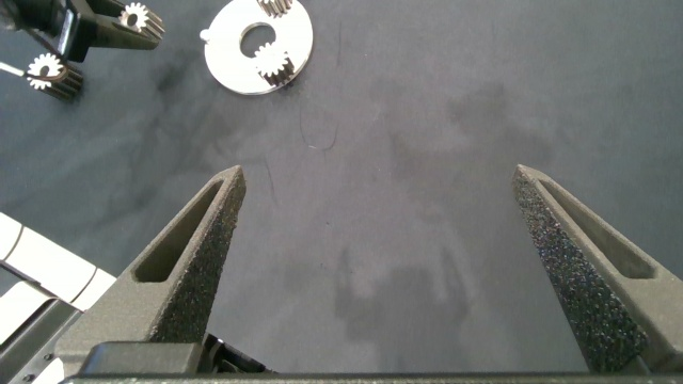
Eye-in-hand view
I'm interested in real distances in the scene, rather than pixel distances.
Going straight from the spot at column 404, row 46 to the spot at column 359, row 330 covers 31.7 centimeters.
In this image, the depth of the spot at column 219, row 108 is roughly 42.2 centimeters.
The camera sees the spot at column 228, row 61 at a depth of 42.0 centimeters.
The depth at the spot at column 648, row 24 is 36.1 centimeters.
